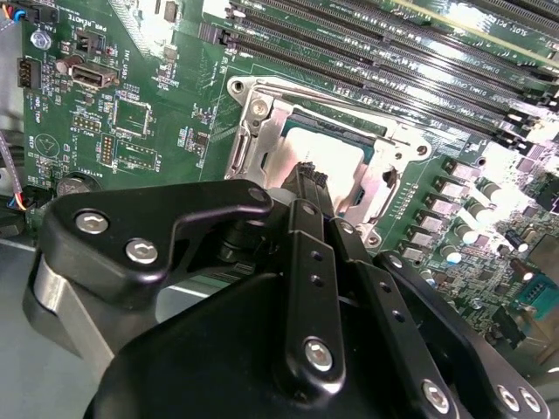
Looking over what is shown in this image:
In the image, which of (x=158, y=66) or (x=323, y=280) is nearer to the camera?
(x=323, y=280)

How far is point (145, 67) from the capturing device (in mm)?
154

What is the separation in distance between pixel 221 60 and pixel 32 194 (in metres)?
0.121

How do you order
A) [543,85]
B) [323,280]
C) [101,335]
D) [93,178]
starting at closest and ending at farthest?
[101,335] → [323,280] → [543,85] → [93,178]

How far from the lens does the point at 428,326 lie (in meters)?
0.105

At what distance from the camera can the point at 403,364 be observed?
0.236 feet

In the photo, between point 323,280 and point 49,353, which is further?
point 49,353

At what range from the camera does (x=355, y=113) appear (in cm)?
16.0

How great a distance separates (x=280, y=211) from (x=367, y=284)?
43 mm

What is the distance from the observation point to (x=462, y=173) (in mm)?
168

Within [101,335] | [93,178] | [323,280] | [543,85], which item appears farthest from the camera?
[93,178]

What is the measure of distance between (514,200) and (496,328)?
92mm

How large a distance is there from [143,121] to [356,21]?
0.106m

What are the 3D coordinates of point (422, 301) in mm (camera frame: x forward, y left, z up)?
(108, -45, -30)

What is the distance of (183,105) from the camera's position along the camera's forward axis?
162 millimetres

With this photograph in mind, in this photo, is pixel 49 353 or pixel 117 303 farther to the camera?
pixel 49 353

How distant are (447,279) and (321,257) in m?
0.144

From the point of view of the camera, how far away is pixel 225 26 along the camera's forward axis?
13.7 cm

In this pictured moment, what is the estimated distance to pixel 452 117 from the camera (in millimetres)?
160

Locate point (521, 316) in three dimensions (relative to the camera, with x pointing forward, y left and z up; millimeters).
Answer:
(211, -150, -68)

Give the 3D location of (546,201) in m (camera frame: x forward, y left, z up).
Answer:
(0.175, -0.137, 0.003)

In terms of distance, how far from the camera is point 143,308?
0.074 metres
